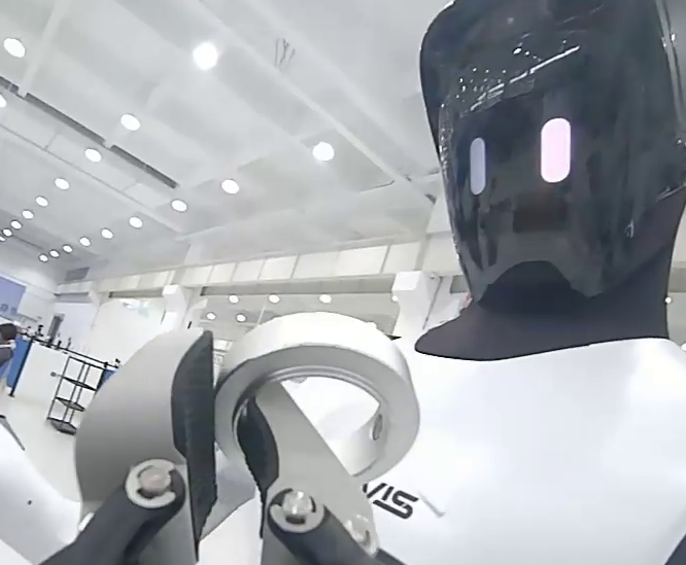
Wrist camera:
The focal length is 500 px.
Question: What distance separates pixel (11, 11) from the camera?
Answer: Seen from the camera, pixel (11, 11) lies at a depth of 16.4 ft.

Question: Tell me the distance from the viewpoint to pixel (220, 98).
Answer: The camera is separated from pixel (220, 98) by 18.4 ft.

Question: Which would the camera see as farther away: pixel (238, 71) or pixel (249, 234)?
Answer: Of pixel (238, 71) and pixel (249, 234), the one farther from the camera is pixel (249, 234).

